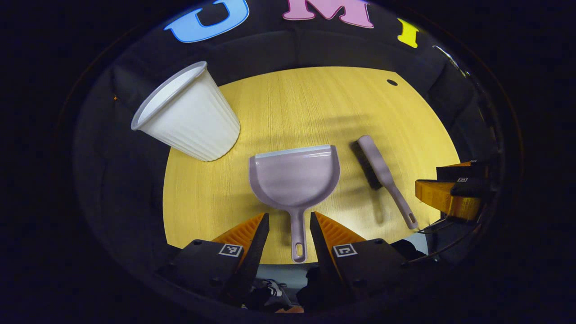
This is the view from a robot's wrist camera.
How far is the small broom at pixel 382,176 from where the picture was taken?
249 mm.
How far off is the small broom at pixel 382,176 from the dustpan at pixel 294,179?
191 mm.
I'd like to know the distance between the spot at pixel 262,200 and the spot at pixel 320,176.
140 mm.
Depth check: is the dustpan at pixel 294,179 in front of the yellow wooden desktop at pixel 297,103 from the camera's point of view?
Yes.
